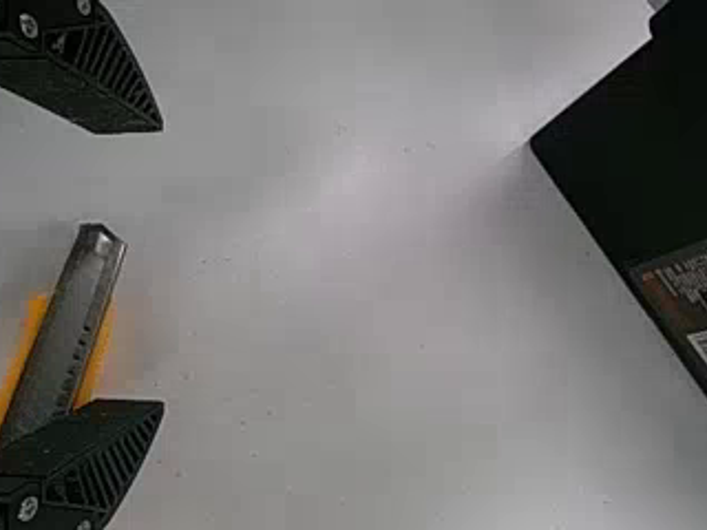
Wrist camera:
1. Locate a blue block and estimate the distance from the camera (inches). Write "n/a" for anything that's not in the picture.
n/a
2. Could you estimate how far the spot at pixel [429, 345] is from the camera, in inches?
It's roughly 10.1 in from the lens.
3. Of the spot at pixel [142, 398] and the spot at pixel [487, 458], which has the smaller depth?
It looks like the spot at pixel [142, 398] is nearer.
4. If I'm looking through this camera, how far away is the grey-yellow utility knife, in inches? Write "n/a" for anything that's not in the picture.
It's roughly 6.9 in from the lens.
